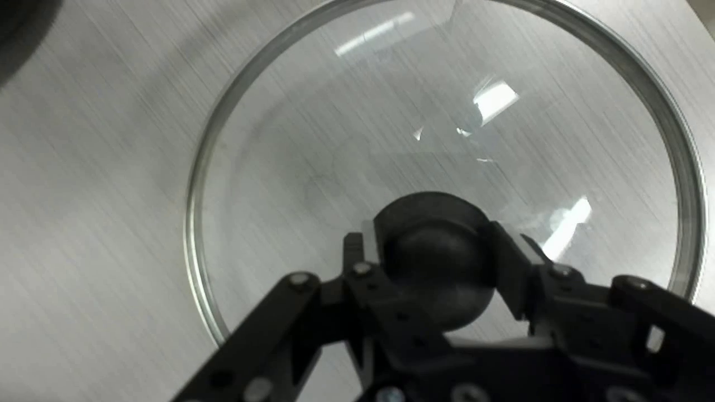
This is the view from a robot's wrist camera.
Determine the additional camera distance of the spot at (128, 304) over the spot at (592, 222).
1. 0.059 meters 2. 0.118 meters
1.

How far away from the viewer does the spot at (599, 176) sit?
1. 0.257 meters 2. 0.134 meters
1.

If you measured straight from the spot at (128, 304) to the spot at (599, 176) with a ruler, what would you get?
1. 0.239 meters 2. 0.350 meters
2.

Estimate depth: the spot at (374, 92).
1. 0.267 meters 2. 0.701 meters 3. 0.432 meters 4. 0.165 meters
1.

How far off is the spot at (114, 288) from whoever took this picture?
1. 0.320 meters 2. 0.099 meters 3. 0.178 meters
1.

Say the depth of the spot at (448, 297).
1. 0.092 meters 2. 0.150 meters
2.

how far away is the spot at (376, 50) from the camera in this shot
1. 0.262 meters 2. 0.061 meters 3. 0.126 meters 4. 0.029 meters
1.

